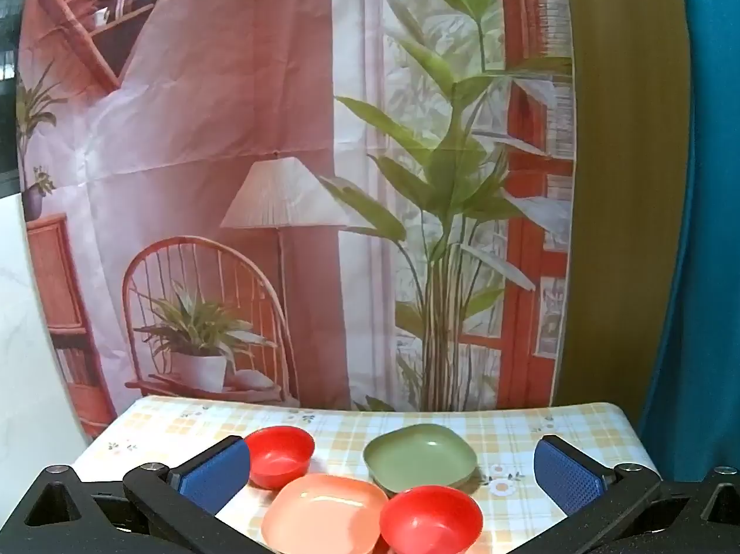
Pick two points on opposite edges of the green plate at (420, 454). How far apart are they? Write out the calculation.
Physical size ≈ 15.7 cm
Edge pixels: (365, 462), (474, 451)
Apparent size = sqrt((474 - 365)^2 + (462 - 451)^2) = 110 px
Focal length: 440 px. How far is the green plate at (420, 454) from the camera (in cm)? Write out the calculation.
Distance = focal length * physical size / apparent size = 440 * 15.7 / 110 = 62.8 cm
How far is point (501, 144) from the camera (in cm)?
63.4
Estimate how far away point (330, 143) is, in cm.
66.9
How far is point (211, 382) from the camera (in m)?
0.893
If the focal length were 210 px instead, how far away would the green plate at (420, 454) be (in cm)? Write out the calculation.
Distance = focal length * physical size / apparent size = 210 * 15.7 / 110 = 30.0 cm
